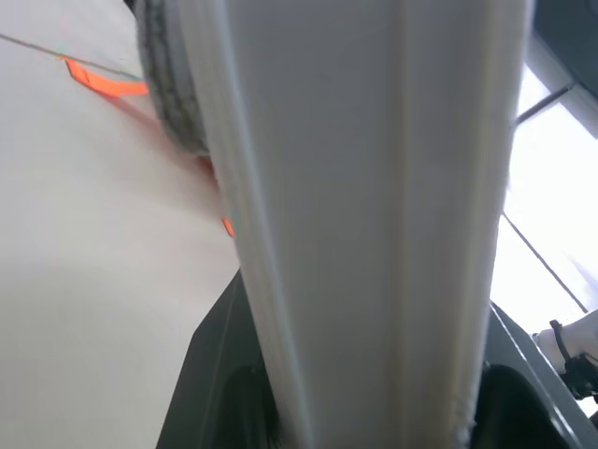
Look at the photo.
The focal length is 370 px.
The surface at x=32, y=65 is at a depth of 22.2 centimeters.
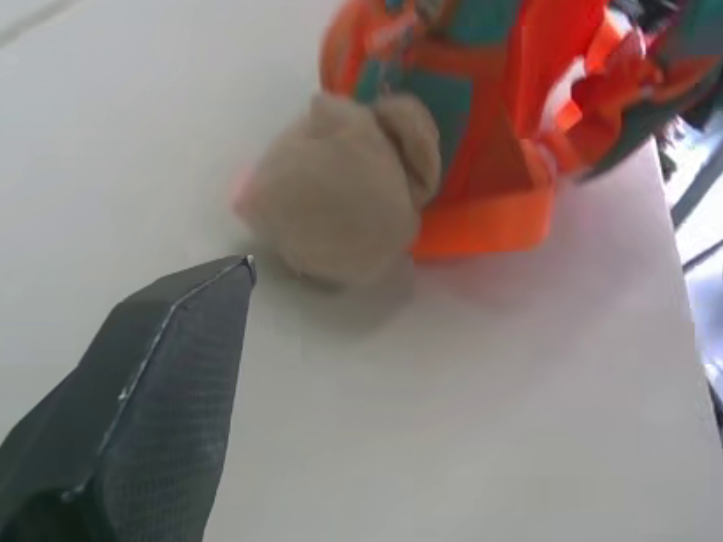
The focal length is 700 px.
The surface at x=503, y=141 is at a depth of 25.8 centimeters.
